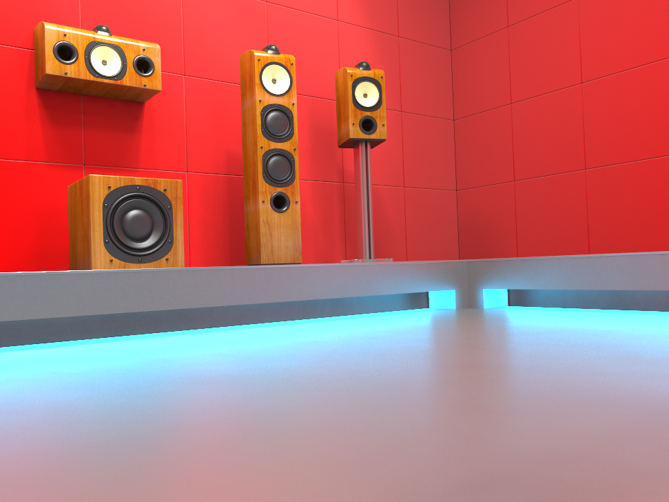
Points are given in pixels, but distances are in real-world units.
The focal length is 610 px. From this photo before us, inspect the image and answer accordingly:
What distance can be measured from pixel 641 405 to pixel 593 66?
3004 mm

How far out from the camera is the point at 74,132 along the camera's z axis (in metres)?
2.84

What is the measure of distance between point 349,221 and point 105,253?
5.73ft

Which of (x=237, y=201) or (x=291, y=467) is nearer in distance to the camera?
(x=291, y=467)

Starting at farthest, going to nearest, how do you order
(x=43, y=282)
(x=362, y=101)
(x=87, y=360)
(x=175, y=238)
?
(x=362, y=101) > (x=175, y=238) > (x=43, y=282) > (x=87, y=360)

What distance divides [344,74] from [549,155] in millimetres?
1397

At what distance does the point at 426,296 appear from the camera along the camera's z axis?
10.8 ft

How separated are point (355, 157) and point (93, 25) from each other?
1.42 metres

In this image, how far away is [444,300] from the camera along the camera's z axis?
10.5ft

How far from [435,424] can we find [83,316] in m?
1.75

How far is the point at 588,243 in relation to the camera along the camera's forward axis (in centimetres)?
350

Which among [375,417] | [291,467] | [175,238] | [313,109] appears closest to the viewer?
[291,467]

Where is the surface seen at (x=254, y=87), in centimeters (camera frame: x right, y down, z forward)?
(-37, -76, 283)

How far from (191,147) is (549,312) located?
1.93 m

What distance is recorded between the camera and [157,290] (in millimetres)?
2225

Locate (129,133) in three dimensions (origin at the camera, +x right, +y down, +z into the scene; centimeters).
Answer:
(-99, -57, 298)

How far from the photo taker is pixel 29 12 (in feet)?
9.01

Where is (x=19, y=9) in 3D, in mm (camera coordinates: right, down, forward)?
(-1392, -1065, 2725)

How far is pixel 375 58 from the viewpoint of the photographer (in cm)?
393

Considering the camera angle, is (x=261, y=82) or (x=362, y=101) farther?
(x=362, y=101)

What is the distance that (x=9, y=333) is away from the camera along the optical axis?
2119 mm

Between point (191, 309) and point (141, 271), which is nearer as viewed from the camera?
point (141, 271)

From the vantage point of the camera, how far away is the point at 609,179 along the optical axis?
3.39 m
